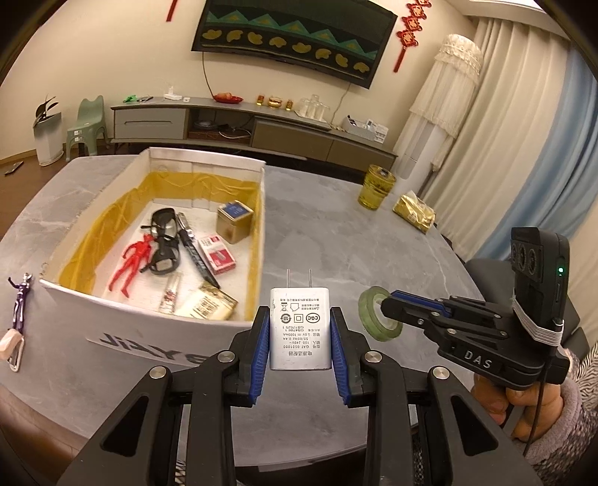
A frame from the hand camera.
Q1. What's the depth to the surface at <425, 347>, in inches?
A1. 13.2 inches

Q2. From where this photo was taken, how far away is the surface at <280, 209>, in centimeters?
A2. 50.3 centimeters

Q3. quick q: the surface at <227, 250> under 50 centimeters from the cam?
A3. yes

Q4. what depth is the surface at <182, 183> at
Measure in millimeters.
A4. 379 millimeters

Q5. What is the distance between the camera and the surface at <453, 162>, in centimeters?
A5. 158.4 centimeters

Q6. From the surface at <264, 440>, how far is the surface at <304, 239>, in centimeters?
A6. 35.4 centimeters

